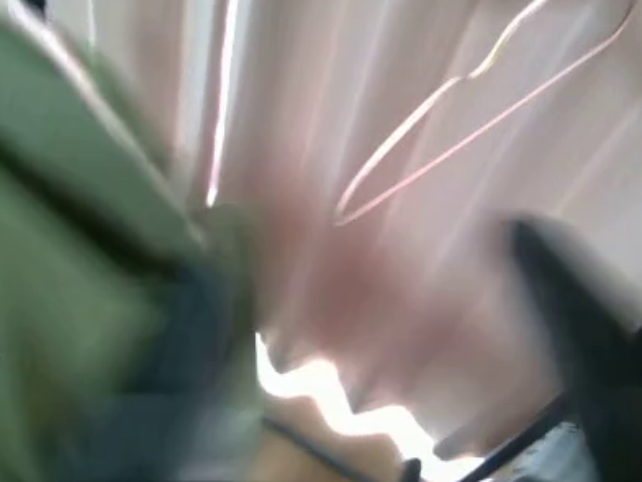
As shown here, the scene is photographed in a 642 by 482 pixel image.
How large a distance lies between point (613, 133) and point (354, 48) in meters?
0.30

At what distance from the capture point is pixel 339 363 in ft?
3.53

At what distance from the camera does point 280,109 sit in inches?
28.03

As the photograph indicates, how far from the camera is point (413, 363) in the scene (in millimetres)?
965

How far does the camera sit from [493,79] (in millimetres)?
567

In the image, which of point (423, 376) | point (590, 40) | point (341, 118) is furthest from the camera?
point (423, 376)

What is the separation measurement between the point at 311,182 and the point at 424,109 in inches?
8.79

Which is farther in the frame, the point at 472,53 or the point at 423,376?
the point at 423,376

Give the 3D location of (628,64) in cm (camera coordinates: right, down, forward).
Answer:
(29.8, -17.1, 49.6)

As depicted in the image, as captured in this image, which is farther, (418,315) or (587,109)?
(418,315)

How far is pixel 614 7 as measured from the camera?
1.559ft

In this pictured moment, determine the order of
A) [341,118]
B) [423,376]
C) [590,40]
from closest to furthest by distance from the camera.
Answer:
1. [590,40]
2. [341,118]
3. [423,376]

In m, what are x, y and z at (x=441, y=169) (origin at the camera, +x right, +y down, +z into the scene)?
(0.156, -0.091, 0.672)

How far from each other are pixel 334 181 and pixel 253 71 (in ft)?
0.62

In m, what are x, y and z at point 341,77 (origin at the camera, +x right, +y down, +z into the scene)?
(0.027, -0.201, 0.654)

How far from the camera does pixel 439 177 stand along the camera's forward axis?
2.236 feet

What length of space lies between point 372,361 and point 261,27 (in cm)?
64.9

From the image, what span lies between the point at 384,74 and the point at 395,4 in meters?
0.08

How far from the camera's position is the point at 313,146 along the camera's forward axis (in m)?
0.74

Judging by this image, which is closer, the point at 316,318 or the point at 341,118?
the point at 341,118

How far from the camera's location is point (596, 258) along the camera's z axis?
65.1 centimetres

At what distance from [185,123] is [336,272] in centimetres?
34.0

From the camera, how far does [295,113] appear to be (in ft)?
2.31
